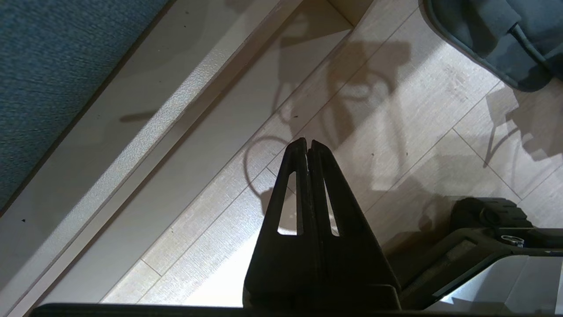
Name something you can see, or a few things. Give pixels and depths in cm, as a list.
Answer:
- slippers [492, 39]: 47.5 cm

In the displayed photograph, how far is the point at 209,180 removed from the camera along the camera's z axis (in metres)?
0.466

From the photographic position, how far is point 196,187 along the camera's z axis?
468mm

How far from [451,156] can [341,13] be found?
32.9cm

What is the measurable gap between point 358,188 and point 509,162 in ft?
0.931

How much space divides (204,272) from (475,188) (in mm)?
549

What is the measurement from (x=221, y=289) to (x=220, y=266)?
4.9 cm

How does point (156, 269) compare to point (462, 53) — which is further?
point (156, 269)

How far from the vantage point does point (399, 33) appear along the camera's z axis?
496 mm

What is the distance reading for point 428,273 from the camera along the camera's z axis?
35.5 cm

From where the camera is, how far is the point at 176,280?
0.574m

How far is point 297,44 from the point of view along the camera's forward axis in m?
0.429

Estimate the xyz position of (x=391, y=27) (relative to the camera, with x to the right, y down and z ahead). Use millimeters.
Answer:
(191, -231, 495)

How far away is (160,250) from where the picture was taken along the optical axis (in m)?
0.565

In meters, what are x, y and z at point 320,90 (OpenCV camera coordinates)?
(0.070, -0.125, 0.516)

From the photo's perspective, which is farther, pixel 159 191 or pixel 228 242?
pixel 228 242

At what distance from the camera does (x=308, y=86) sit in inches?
20.30

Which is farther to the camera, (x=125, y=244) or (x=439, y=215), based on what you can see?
(x=439, y=215)
